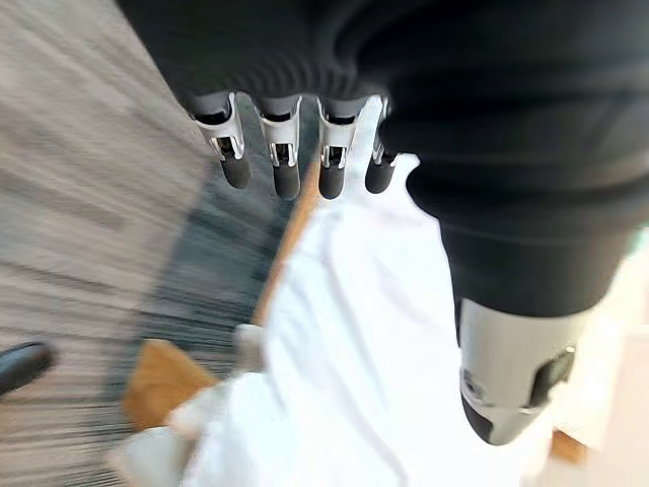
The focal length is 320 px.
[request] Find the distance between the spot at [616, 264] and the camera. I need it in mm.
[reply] 62 millimetres.
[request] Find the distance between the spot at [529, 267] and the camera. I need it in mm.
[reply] 61 millimetres.
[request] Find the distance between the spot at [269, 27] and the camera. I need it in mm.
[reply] 59 millimetres.
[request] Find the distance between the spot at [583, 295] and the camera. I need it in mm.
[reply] 62 millimetres.
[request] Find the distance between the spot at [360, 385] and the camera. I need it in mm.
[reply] 244 millimetres.
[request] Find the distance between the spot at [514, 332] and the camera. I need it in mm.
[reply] 68 millimetres.
